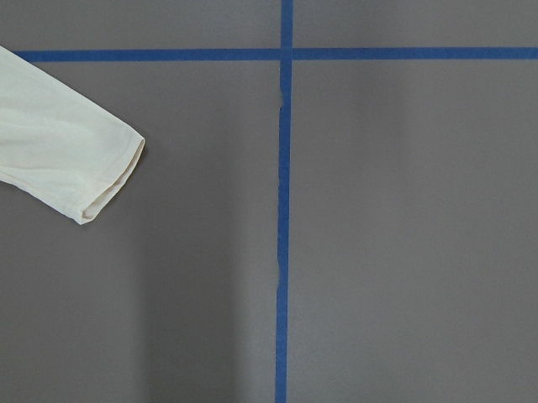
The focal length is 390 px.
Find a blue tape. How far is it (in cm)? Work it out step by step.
Location: (120, 54)
Endpoints: (19, 56), (280, 54)
Apparent span = √((280 − 19)² + (56 − 54)²) = 261 px
True span ≈ 23.3 cm
Depth = focal length × true span / apparent span = 390 × 23.3 / 261 = 34.8 cm
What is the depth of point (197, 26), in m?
0.337
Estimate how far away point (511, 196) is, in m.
0.331
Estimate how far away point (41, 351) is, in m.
0.356
